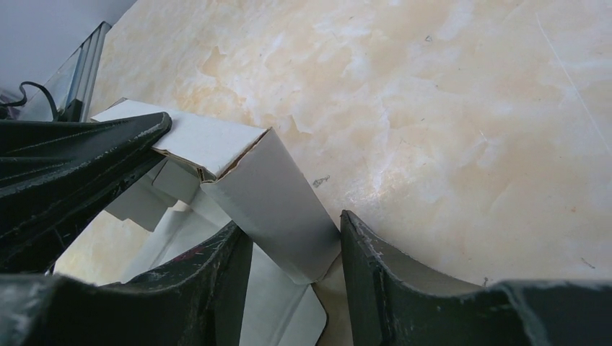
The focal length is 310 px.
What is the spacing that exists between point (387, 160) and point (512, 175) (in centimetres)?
5.4

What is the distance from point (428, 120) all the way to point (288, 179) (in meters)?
0.082

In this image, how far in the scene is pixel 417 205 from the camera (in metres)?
0.140

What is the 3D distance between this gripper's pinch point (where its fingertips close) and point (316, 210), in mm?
21

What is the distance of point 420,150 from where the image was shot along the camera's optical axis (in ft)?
0.489

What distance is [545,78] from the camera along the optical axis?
0.130 metres

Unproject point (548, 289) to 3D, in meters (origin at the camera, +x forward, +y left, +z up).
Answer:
(0.033, -0.026, -0.012)

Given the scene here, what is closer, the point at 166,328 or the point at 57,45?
the point at 166,328

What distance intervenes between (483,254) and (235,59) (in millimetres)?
242

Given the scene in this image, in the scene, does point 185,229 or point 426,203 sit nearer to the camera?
point 426,203

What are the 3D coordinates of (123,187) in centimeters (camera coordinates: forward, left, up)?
(11.4, 6.8, -0.4)

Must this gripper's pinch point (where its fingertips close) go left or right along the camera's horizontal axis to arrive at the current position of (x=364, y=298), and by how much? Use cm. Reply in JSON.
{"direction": "right", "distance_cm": 2.2}

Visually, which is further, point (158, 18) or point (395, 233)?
point (158, 18)

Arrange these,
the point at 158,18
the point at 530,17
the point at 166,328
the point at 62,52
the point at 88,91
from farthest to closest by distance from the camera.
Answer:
the point at 62,52, the point at 88,91, the point at 158,18, the point at 530,17, the point at 166,328

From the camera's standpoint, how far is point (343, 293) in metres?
0.143

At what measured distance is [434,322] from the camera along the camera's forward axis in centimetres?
4.9

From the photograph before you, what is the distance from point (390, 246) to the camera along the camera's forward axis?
10.0 centimetres

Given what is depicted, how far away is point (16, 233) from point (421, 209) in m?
0.144

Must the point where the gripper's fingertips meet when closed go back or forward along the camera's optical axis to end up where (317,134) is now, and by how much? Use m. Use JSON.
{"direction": "forward", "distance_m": 0.040}

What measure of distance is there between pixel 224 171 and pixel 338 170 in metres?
0.086

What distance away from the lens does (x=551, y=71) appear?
5.12 inches

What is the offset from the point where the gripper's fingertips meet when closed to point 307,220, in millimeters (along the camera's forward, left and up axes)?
(-22, -4, 2)

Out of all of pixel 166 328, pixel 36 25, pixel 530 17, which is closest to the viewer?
pixel 166 328

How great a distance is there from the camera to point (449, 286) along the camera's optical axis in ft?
0.216

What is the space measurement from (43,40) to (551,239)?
81.6 cm

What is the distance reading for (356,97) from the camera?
183 millimetres

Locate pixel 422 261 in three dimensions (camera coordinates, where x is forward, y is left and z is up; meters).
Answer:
(0.130, -0.049, -0.036)
